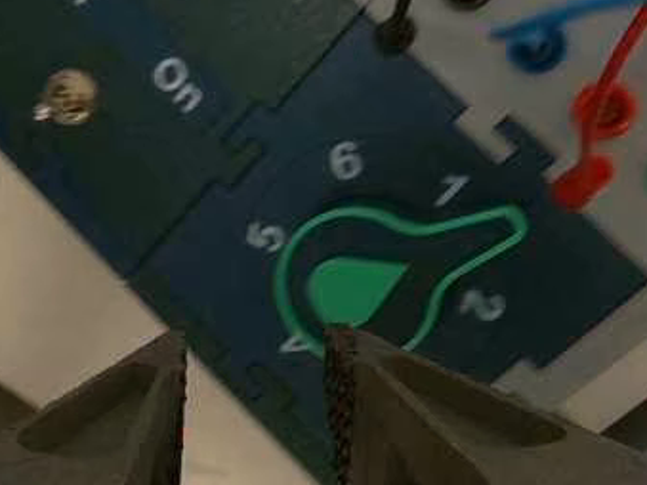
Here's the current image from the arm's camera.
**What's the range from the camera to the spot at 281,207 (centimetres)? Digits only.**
23

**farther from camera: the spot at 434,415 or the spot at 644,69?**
spot at 644,69

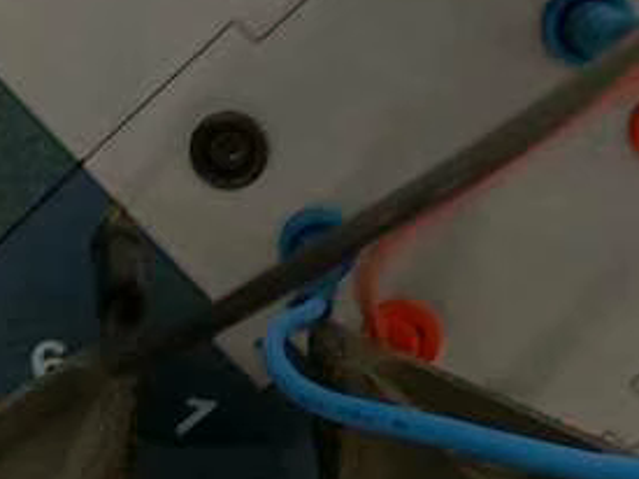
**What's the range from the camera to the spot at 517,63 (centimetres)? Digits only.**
17

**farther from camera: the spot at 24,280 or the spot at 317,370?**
spot at 24,280

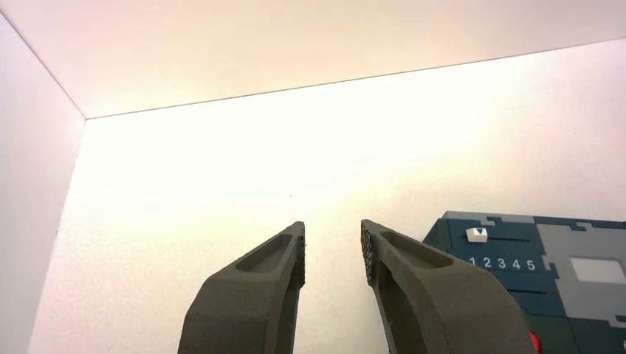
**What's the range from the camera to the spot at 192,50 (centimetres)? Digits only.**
49

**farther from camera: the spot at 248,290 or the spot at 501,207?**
spot at 501,207

